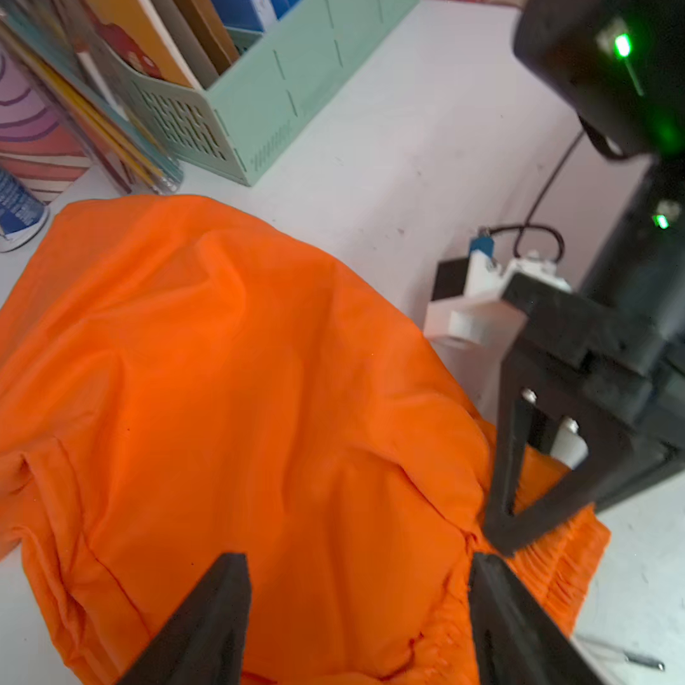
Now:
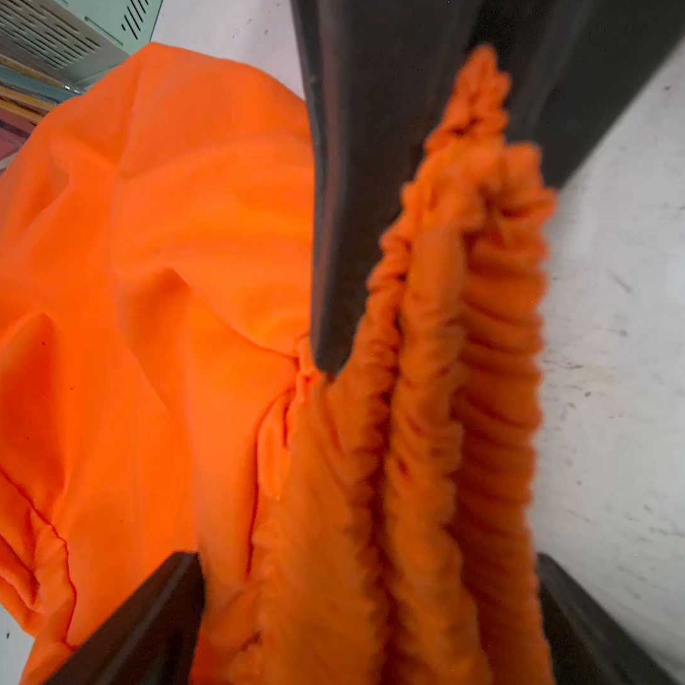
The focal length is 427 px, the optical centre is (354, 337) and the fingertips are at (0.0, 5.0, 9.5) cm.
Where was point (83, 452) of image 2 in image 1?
[142, 495]
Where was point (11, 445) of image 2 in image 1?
[91, 475]
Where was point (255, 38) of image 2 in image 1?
[362, 248]
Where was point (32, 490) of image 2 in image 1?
[86, 515]
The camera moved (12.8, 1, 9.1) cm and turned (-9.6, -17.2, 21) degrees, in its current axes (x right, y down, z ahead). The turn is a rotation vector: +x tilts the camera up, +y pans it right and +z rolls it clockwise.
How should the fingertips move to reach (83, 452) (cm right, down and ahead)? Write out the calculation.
Same point in image 1: (142, 495)
Lens distortion: small
Without the rotation = (142, 495) rotated by (9.6, 17.2, -21) degrees = (337, 445)
Disparity in x = 337 - 83 = 254 px
Pixels from centre = 337 - 354 = -17 px
Depth = (focal length * move right - pixels from centre * move ahead) / disparity = (427 * 12.8 - (-17) * 9.1) / 254 = (5465.6 - (-154.7)) / 254 = 5620.3 / 254 = 22.1 cm
Right of the camera: about -14.1 cm
Down from the camera: about 5.6 cm
Offset = (right, down, depth) - fingertips = (-14.1, 5.6, 22.1) - (0.0, 5.0, 9.5) = (-14.1, 0.6, 12.6) cm
Would the fingertips close on that exact spot? no
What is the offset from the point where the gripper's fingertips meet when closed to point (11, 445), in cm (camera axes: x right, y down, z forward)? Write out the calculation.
Same point in image 1: (91, 475)
Lens distortion: small
Without the rotation = (91, 475) rotated by (9.6, 17.2, -21) degrees = (292, 441)
Disparity in x = 292 - 11 = 281 px
Pixels from centre = 292 - 354 = -62 px
Depth = (focal length * move right - pixels from centre * move ahead) / disparity = (427 * 12.8 - (-62) * 9.1) / 281 = (5465.6 - (-564.2)) / 281 = 6029.8 / 281 = 21.5 cm
Right of the camera: about -17.3 cm
Down from the camera: about 5.1 cm
Offset = (right, down, depth) - fingertips = (-17.3, 5.1, 21.5) - (0.0, 5.0, 9.5) = (-17.3, 0.1, 12.0) cm
Would the fingertips close on that exact spot? no
